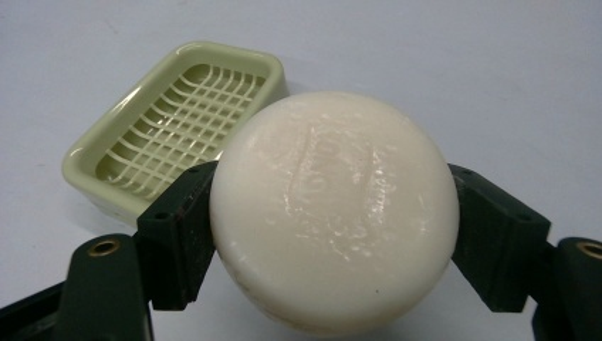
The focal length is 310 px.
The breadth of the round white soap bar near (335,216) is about 0.06 m.
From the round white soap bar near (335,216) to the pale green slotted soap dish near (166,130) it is 0.15 m.
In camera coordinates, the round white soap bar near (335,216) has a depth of 0.07 m.
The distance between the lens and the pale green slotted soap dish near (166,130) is 0.19 m.
